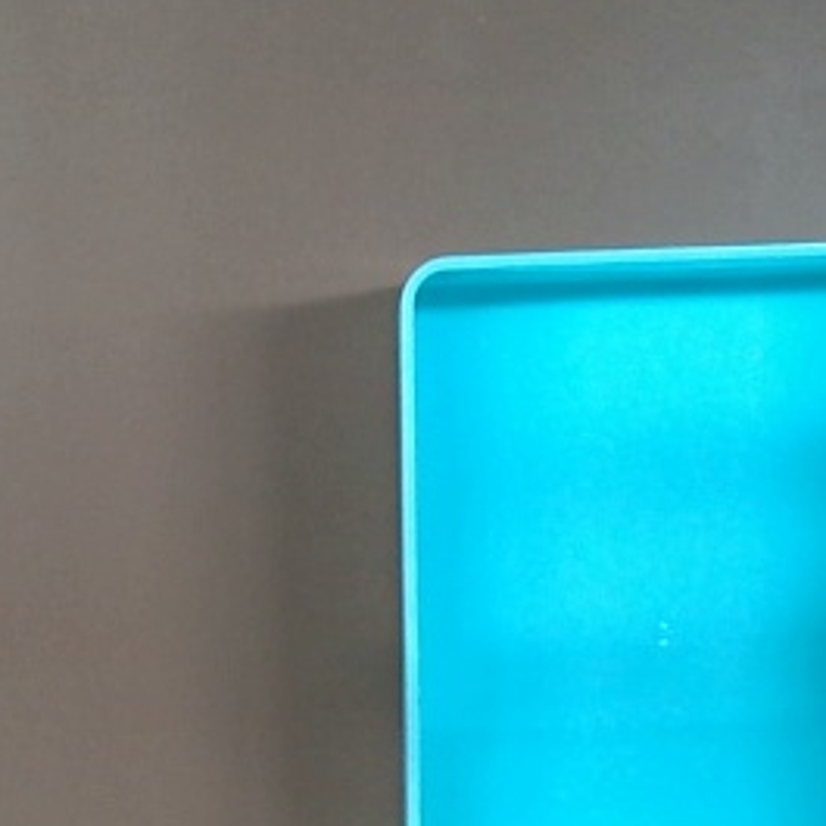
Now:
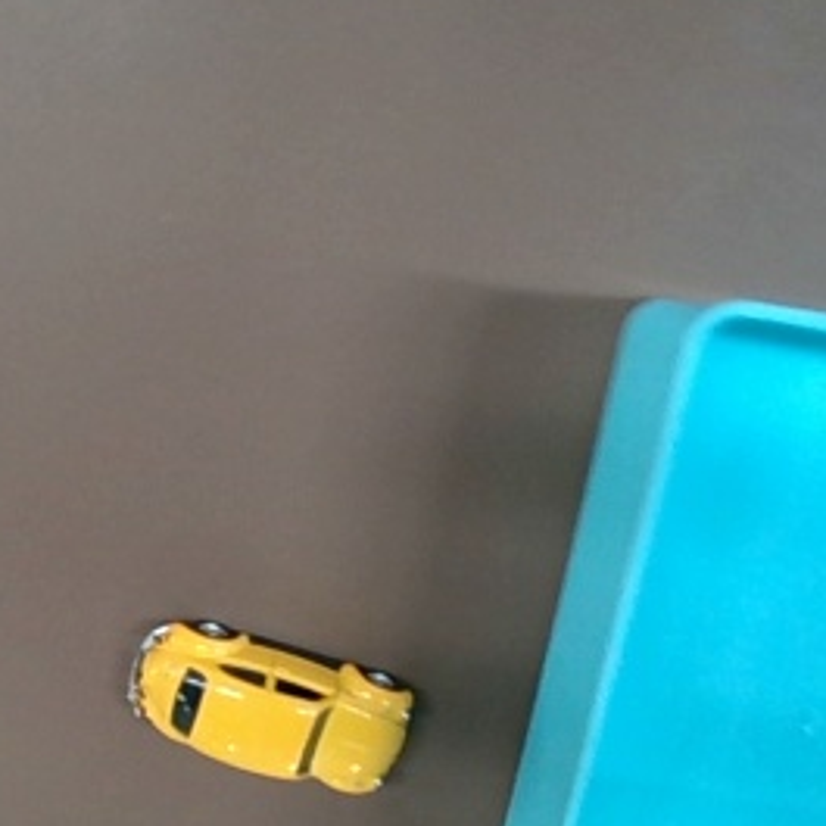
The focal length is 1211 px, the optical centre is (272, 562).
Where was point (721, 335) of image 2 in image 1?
[478, 312]
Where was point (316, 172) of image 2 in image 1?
[88, 254]
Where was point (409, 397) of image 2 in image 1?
[219, 429]
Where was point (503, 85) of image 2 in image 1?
[229, 144]
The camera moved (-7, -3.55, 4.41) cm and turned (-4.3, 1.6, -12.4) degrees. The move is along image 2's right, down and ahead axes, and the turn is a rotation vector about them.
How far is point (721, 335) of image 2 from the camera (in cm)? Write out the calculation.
Match in image 1: (478, 312)
Lens distortion: small
Without the rotation = (478, 312) rotated by (4.3, -1.6, 12.4) degrees = (506, 265)
Shift in x = 506 - 721 = -215 px
Pixels from centre = 506 - 272 = 234 px
Depth = (focal length * move right - pixels from centre * move ahead) / shift = (1211 * (-7) - 234 * 4.41) / (-215) = (-8477 - 1031.94) / (-215) = -9508.94 / (-215) = 44.2 cm
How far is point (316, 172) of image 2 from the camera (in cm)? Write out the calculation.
Match in image 1: (88, 254)
Lens distortion: small
Without the rotation = (88, 254) rotated by (4.3, -1.6, 12.4) degrees = (131, 117)
Shift in x = 131 - 316 = -185 px
Pixels from centre = 131 - 272 = -141 px
Depth = (focal length * move right - pixels from centre * move ahead) / shift = (1211 * (-7) - (-141) * 4.41) / (-185) = (-8477 - (-621.81)) / (-185) = -7855.19 / (-185) = 42.5 cm
